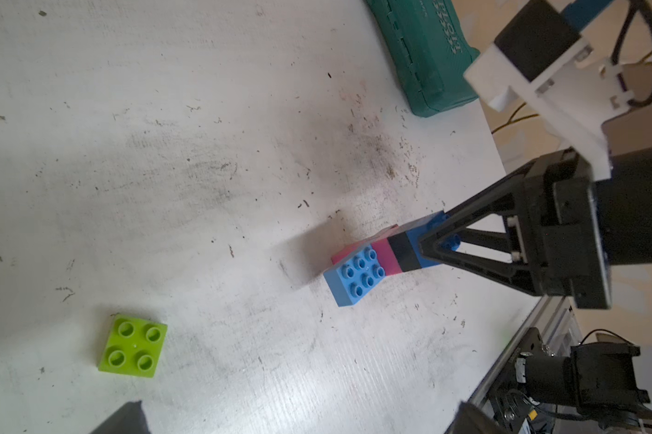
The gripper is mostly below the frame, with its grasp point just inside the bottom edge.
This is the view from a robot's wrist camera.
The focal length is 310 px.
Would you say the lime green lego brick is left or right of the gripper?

left

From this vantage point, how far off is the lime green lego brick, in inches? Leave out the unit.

7.6

